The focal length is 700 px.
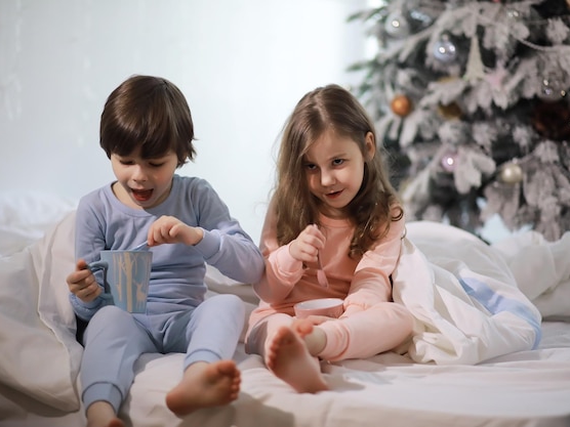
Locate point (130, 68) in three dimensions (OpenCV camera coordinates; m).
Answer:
(-0.69, -0.65, 3.14)

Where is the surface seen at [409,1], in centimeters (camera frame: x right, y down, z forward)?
(58, -99, 325)

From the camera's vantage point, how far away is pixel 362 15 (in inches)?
134

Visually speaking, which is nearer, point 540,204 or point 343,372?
point 343,372

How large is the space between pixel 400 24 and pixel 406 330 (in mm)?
2131

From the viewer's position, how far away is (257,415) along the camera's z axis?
113 cm

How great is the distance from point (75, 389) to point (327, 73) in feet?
10.4

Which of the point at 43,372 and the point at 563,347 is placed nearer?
the point at 43,372

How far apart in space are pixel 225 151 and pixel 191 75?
0.42 m

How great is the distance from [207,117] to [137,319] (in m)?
2.10

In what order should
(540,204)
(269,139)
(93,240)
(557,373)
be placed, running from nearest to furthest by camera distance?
(557,373), (93,240), (540,204), (269,139)

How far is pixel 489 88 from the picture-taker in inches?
119

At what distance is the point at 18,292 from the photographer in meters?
1.47

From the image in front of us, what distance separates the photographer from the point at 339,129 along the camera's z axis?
1616 millimetres

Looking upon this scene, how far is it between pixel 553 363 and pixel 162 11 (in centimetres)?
249

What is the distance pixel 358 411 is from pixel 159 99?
29.8 inches

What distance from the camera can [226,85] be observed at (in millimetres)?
3514

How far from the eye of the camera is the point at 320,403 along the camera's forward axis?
1.10m

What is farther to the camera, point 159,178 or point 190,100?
point 190,100

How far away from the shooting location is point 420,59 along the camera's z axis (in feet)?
10.9

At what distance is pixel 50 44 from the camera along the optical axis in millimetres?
2931

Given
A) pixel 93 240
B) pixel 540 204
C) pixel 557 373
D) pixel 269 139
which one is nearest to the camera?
pixel 557 373

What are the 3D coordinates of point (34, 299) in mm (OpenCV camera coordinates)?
(-531, 183, 1489)
